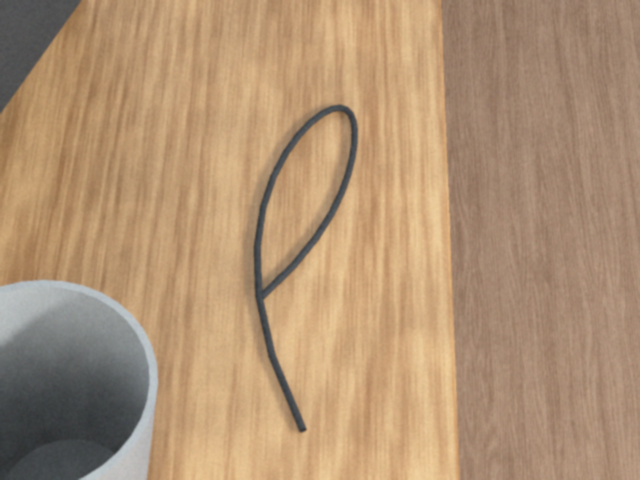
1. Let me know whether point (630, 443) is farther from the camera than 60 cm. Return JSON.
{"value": true}
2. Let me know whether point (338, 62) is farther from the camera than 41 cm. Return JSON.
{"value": true}
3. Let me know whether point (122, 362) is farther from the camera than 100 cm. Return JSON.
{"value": false}
